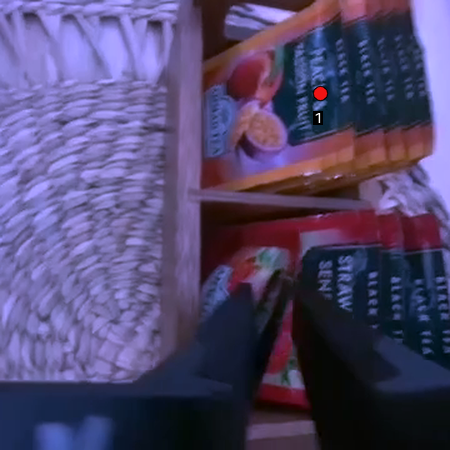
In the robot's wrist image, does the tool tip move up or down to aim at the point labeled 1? up
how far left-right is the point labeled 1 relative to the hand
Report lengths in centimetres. 2.0 cm right
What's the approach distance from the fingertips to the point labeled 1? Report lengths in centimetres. 5.5 cm
